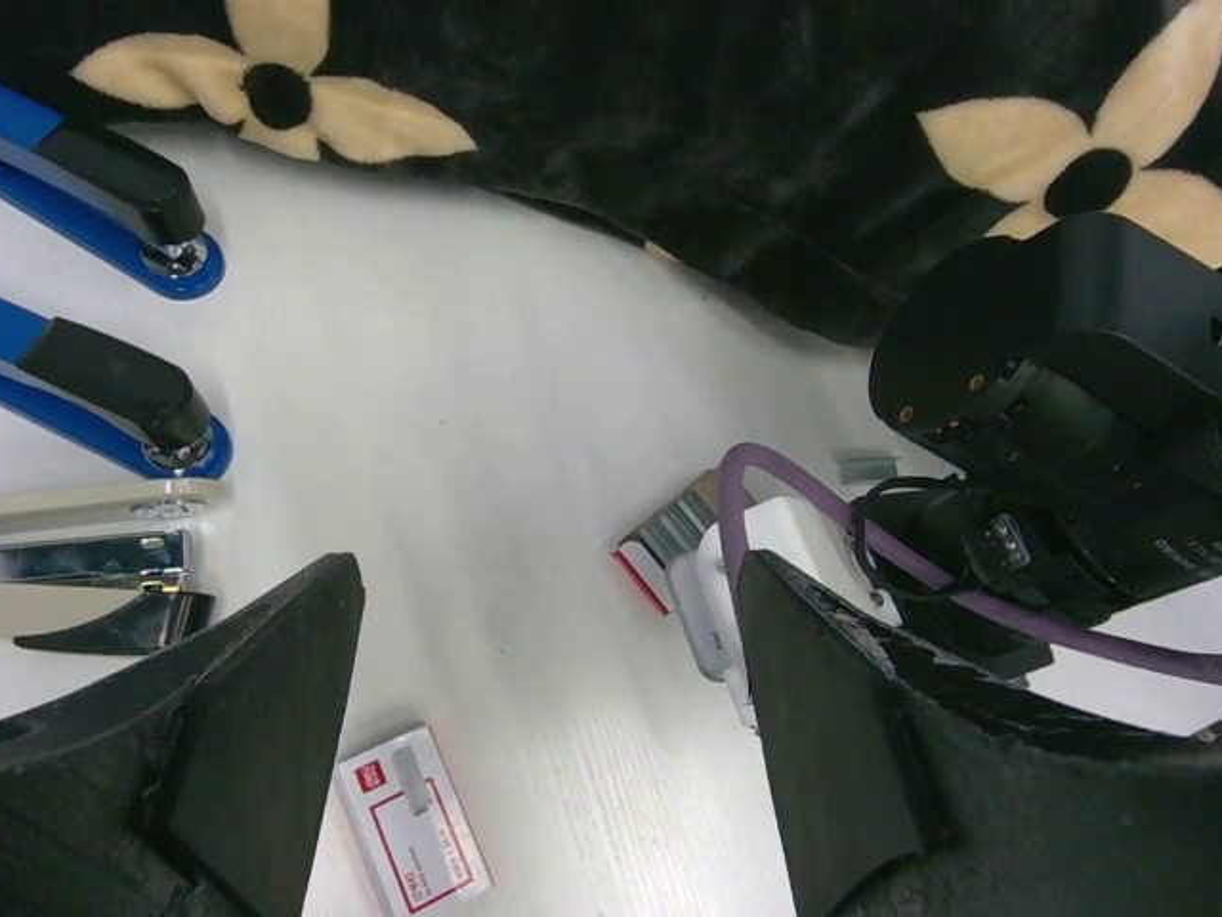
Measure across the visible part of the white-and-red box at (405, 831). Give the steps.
Actual size ≈ 4.0 cm
Edge pixels: (362, 849), (461, 809)
Apparent size = sqrt((461 - 362)^2 + (849 - 809)^2) = 107 px
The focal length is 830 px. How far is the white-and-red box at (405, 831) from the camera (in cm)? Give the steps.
Distance from the camera = focal length * actual size / apparent size = 830 * 4.0 / 107 = 31.0 cm
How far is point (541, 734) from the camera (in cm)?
35.6
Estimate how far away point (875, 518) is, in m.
0.29
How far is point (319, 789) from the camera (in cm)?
12.1
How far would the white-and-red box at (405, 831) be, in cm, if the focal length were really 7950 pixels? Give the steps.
Distance from the camera = focal length * actual size / apparent size = 7950 * 4.0 / 107 = 297.2 cm
